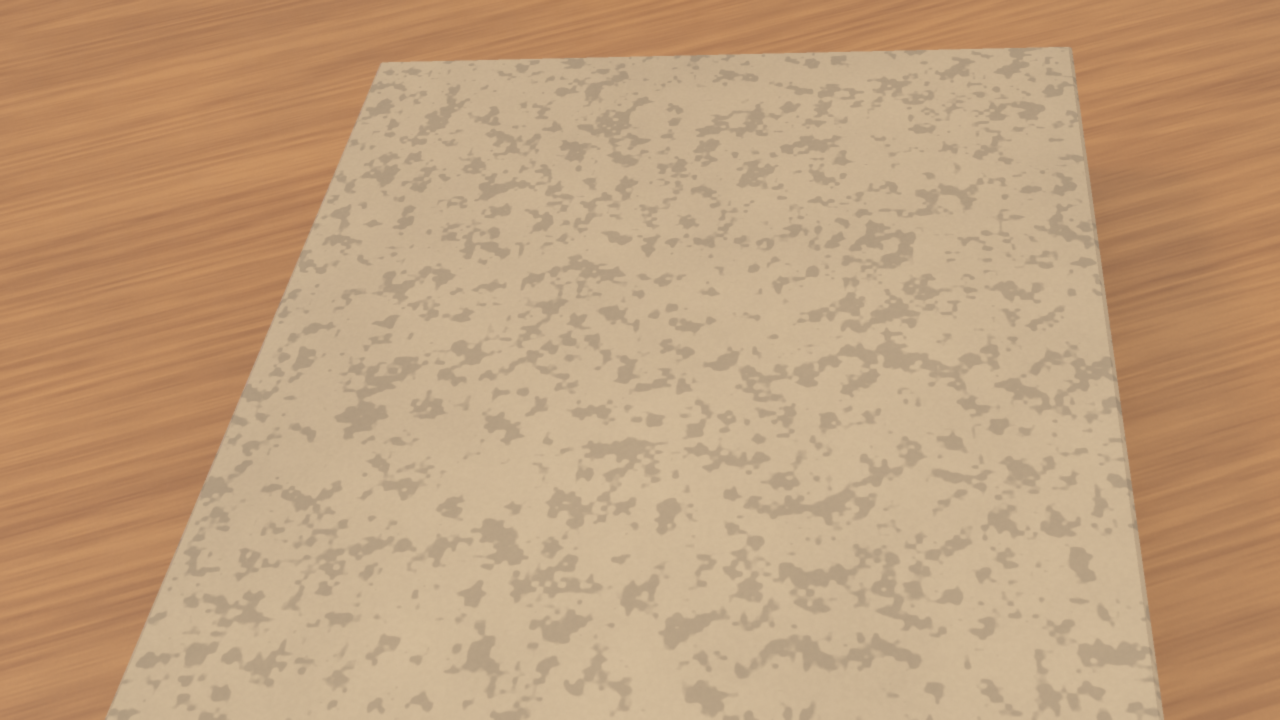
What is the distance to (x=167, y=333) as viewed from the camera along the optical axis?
324 mm

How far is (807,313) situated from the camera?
0.264 metres

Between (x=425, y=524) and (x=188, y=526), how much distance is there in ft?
0.122

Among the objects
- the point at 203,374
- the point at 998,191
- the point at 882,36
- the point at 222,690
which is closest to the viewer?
the point at 222,690

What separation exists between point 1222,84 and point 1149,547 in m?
0.135

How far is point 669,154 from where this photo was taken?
300 millimetres

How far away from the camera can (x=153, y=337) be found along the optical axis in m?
0.323

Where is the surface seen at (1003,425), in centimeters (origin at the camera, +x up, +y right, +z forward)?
(-1.0, 5.5, 24.1)

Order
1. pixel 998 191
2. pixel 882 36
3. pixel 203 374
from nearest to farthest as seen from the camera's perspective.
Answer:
pixel 998 191 < pixel 203 374 < pixel 882 36

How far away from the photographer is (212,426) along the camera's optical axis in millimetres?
302

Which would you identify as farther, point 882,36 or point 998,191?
point 882,36

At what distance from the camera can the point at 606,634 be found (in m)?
0.220

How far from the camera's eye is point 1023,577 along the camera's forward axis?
0.721 ft

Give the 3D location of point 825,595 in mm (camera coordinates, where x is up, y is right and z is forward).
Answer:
(-33, 26, 221)

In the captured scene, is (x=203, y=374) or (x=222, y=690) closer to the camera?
(x=222, y=690)

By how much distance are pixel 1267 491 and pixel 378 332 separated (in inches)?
5.97

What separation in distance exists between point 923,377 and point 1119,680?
0.200 ft

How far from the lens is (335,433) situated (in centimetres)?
25.4

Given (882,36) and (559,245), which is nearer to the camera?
(559,245)

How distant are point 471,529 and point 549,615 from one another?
21 mm

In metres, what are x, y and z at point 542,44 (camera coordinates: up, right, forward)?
(0.077, -0.024, 0.389)

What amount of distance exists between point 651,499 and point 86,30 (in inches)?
10.06

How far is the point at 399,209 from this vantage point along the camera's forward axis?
0.296 meters
